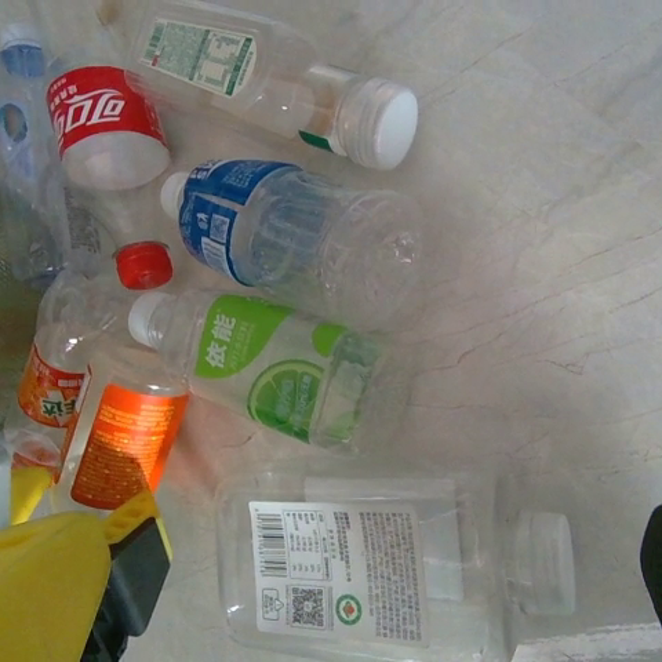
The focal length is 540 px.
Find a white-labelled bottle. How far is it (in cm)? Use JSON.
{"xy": [202, 55], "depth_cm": 27.4}
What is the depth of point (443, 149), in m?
0.28
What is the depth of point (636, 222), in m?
0.24
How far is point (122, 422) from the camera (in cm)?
28.8
